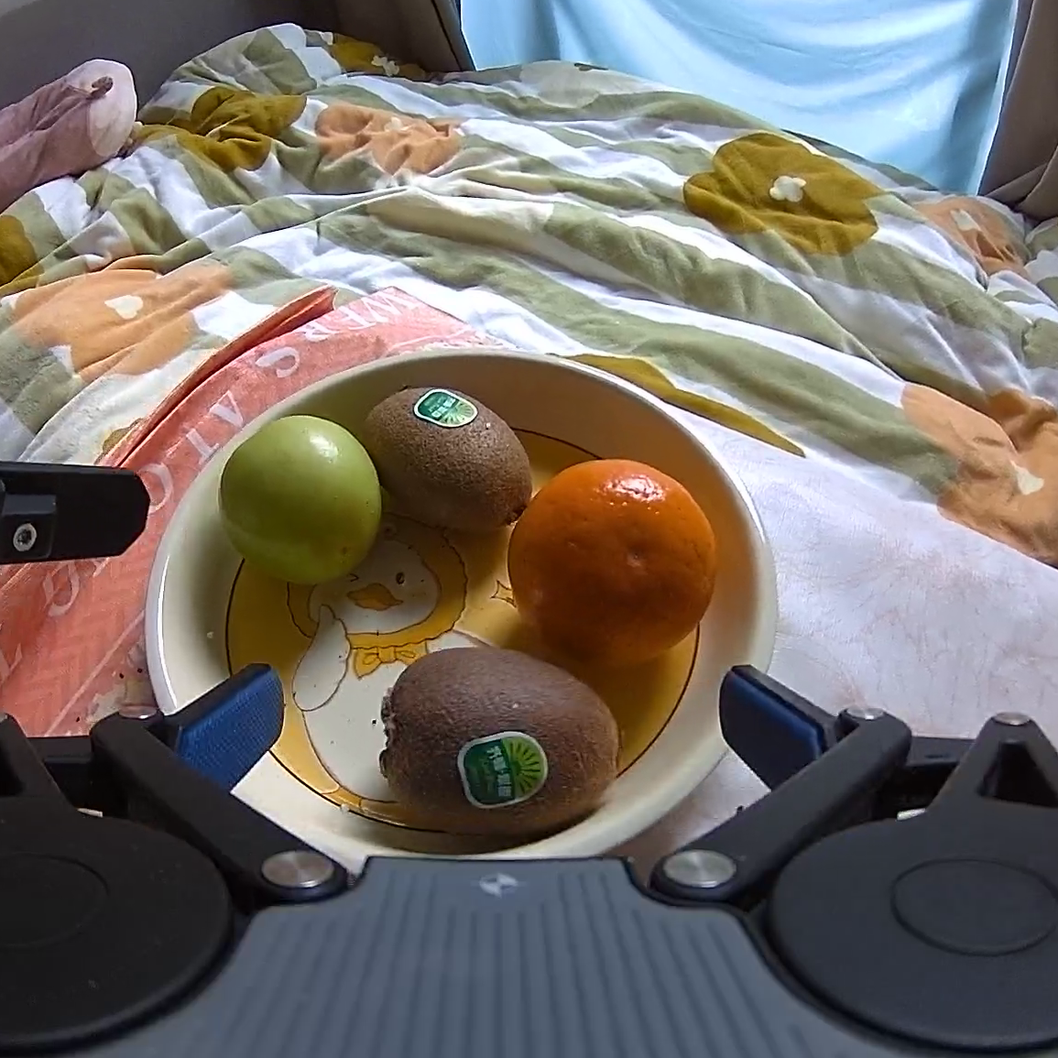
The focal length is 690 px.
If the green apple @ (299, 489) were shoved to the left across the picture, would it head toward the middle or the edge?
The edge.
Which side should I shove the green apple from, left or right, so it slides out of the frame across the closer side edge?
Right.
